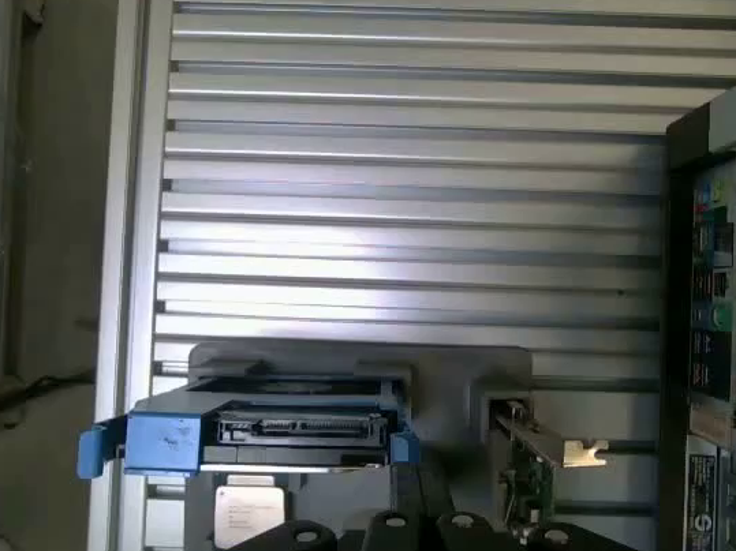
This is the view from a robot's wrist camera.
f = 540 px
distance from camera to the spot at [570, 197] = 0.35 metres
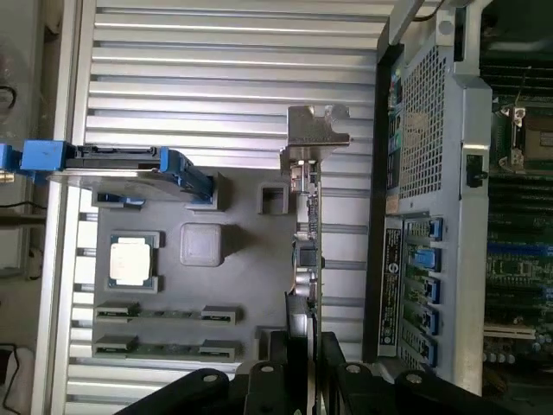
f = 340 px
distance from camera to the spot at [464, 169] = 0.20 metres
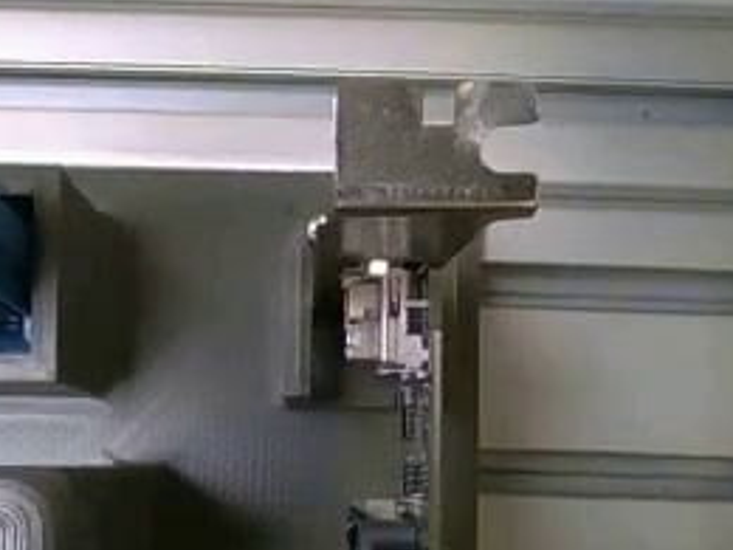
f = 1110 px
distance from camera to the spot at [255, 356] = 0.23 metres
